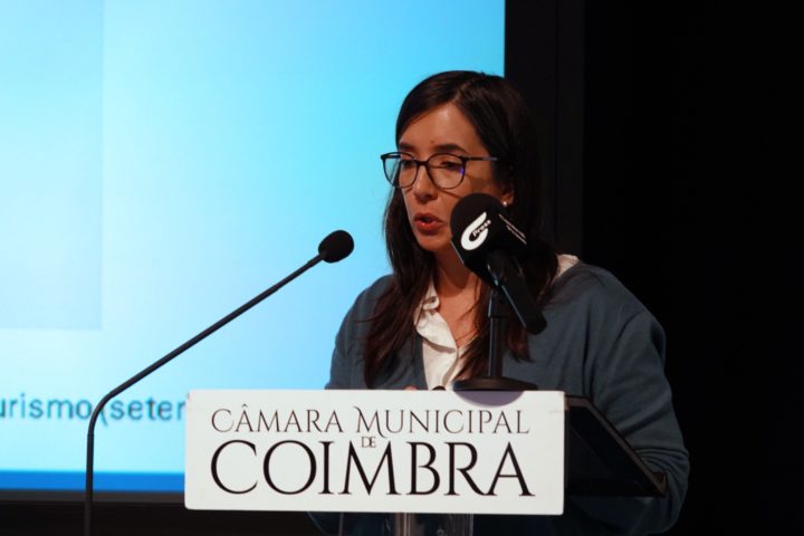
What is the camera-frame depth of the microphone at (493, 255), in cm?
538.0
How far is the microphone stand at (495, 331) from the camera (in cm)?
538.0
